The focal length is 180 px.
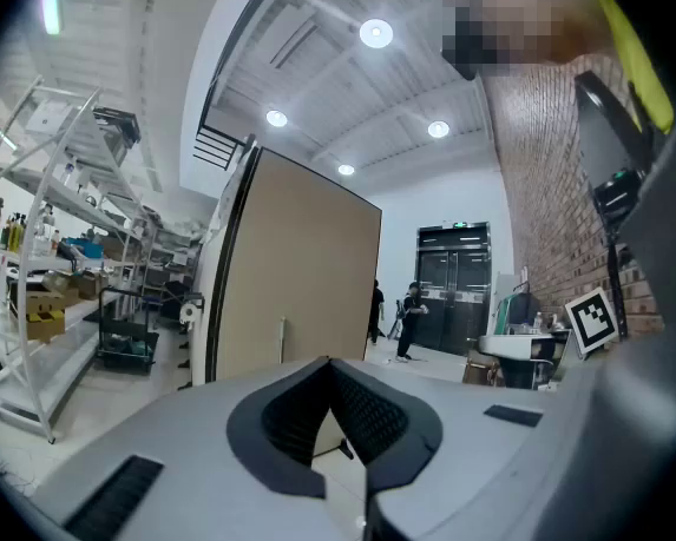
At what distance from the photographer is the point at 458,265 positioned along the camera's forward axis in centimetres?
451.2

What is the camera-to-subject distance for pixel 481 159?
3995 mm

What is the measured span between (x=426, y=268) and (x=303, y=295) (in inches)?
199.48

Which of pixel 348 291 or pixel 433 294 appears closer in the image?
pixel 348 291

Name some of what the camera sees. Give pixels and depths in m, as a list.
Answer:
- doors [451,303]: 4.526 m

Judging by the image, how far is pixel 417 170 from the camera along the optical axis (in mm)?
5330

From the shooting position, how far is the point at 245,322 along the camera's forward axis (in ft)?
2.26

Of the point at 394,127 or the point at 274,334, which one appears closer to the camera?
the point at 274,334

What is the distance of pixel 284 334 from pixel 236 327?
22.5cm

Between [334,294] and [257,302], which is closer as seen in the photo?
[257,302]

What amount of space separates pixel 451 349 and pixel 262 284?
17.619ft

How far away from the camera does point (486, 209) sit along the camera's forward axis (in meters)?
4.01

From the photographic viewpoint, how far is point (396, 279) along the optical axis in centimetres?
546.0

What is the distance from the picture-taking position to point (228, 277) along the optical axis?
0.65 m

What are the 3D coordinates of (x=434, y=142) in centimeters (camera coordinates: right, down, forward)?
(326.5, -427.1, 475.8)

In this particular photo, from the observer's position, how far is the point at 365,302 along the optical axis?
45.13 inches

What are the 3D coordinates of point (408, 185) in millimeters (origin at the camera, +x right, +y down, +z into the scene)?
(2420, -2876, 5491)

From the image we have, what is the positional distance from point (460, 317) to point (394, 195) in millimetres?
4430
